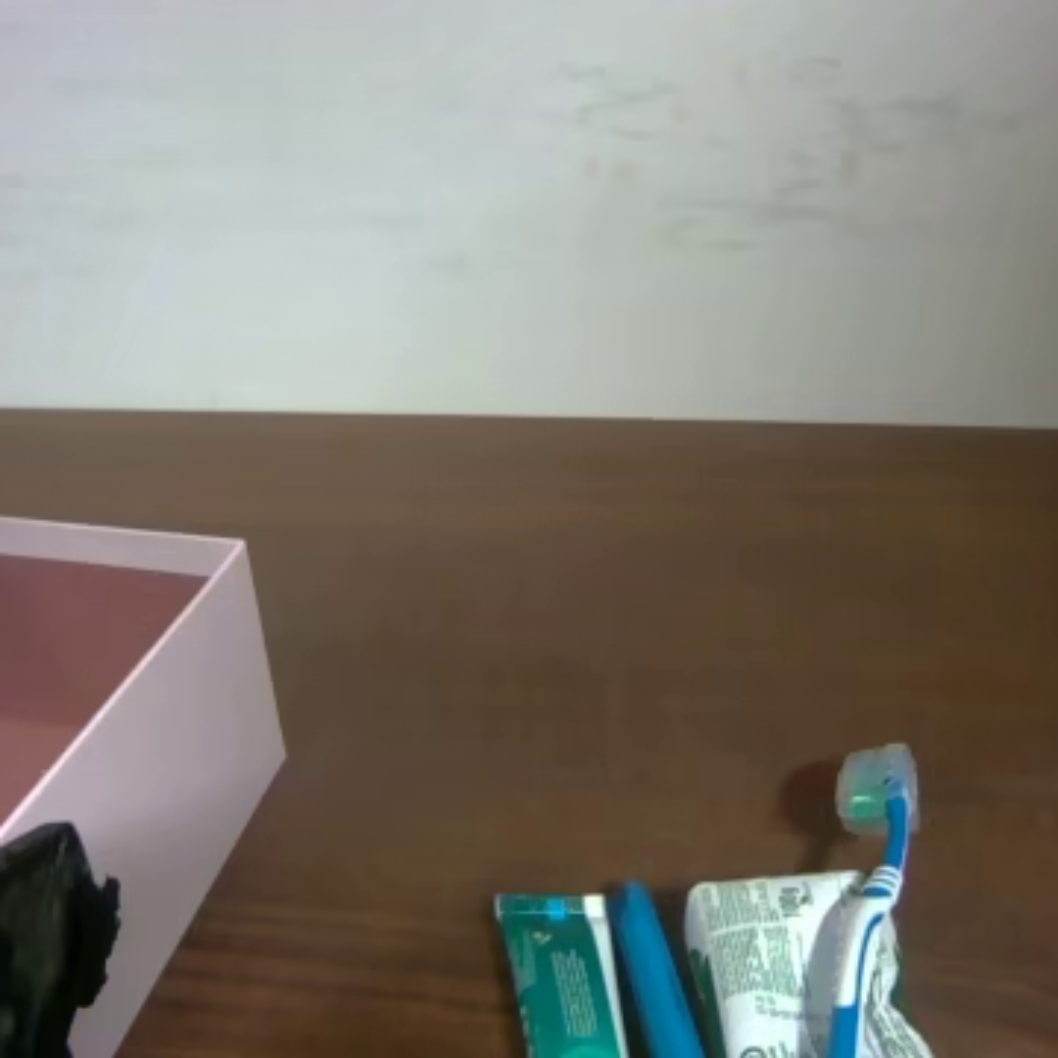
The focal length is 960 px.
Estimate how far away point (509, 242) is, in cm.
57.7
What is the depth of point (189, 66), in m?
0.536
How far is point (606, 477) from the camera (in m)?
0.557
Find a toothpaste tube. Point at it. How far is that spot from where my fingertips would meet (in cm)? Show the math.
Where the fingertips would meet: at (548, 876), depth ≈ 9.5 cm
Toothpaste tube: at (553, 927), depth ≈ 27.6 cm
Ahead = object depth − fingertip depth = 27.6 − 9.5 = 18.1 cm
Right of the fingertips ≈ 0.1 cm
Down from the fingertips ≈ 8.1 cm
Straight-line distance = √(ahead² + right² + down²) = √(18.1² + 0.1² + 8.1²) = 19.8 cm
